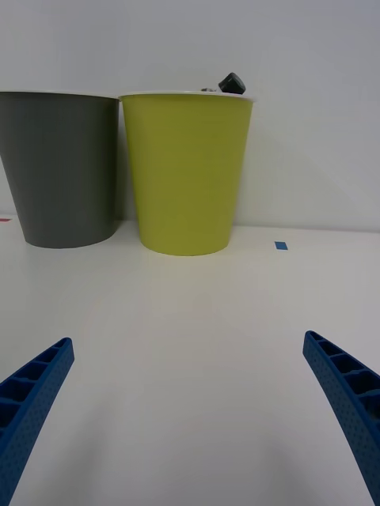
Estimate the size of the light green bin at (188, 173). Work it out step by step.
Real size ≈ 22.9 cm
Opposite edges: (186, 93), (189, 256)
Size in the image = √((189 - 186)² + (256 - 93)²) = 163 px
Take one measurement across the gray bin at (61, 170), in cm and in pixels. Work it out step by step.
Real size ≈ 22.8 cm
Opposite edges: (58, 93), (64, 248)
Size in the image = √((64 - 58)² + (248 - 93)²) = 155 px
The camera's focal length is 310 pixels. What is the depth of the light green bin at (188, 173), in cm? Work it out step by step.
Depth = focal length · real size / size in the image = 310 · 22.9 / 163 = 43.6 cm
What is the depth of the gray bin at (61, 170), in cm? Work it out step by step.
Depth = focal length · real size / size in the image = 310 · 22.8 / 155 = 45.6 cm
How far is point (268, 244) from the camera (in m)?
0.55
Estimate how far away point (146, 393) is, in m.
0.24
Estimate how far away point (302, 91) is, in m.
0.53
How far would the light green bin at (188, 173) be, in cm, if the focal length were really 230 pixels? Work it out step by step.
Depth = focal length · real size / size in the image = 230 · 22.9 / 163 = 32.3 cm
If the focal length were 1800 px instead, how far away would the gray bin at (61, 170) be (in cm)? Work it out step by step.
Depth = focal length · real size / size in the image = 1800 · 22.8 / 155 = 264.8 cm
